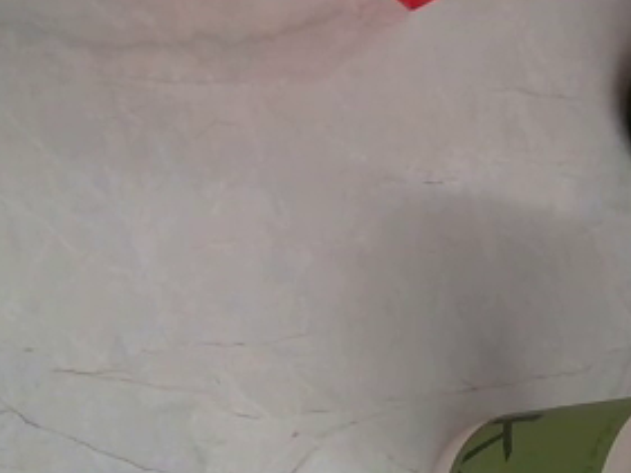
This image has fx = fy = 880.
- Could you estimate how far pixel (160, 137) is from the camera? (Unit: meters)
- 0.296 m or so.
- What's the depth to pixel (72, 317)? (Unit: meters)
- Pixel (72, 317) sits about 0.275 m away.
- distance camera pixel (362, 279)
(Unit: meters)
- Looks like 0.324 m.
